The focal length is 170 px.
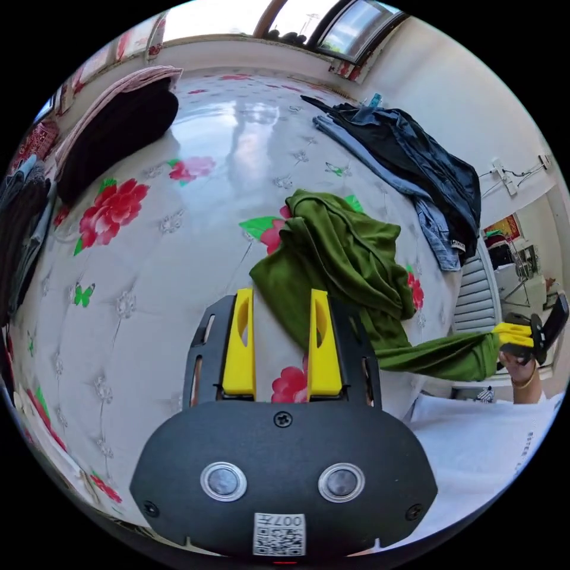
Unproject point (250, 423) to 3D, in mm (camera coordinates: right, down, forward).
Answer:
(-12, 43, 44)

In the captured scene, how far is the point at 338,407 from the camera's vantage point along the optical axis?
48mm

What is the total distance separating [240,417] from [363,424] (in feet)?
0.14

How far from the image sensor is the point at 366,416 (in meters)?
0.04

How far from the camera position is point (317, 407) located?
0.05 m

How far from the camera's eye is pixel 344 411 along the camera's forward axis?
0.05 m

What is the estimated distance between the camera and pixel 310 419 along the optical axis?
45 millimetres

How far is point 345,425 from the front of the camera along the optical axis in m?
0.04

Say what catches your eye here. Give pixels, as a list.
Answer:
- floral quilted bed [148, 285]
- crumpled green cotton vest [332, 261]

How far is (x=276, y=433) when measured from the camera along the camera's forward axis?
42 mm

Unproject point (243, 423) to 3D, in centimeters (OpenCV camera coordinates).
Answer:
(-1.4, 4.3, 4.3)

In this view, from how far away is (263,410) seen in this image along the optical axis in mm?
48
